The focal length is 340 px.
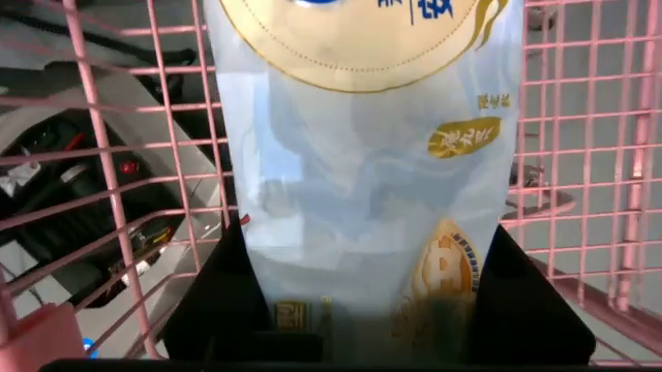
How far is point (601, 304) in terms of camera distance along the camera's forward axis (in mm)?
278

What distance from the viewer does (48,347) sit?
12.5 cm

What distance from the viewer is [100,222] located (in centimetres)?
65.0

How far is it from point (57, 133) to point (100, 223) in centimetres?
18.0

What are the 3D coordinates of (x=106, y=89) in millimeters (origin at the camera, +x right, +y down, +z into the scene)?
(-379, -171, 590)

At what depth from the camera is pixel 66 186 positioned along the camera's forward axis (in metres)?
0.635

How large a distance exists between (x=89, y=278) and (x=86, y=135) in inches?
14.62

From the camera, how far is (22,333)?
11.6 centimetres

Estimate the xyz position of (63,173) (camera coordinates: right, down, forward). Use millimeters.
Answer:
(-487, -28, 637)

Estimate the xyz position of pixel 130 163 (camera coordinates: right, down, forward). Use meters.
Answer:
(-0.338, -0.042, 0.593)

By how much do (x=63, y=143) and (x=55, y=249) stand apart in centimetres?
19.5

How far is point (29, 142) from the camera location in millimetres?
627

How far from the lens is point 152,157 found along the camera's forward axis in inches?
24.06

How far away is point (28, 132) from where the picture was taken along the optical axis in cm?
61.6

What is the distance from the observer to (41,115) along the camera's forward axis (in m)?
0.593
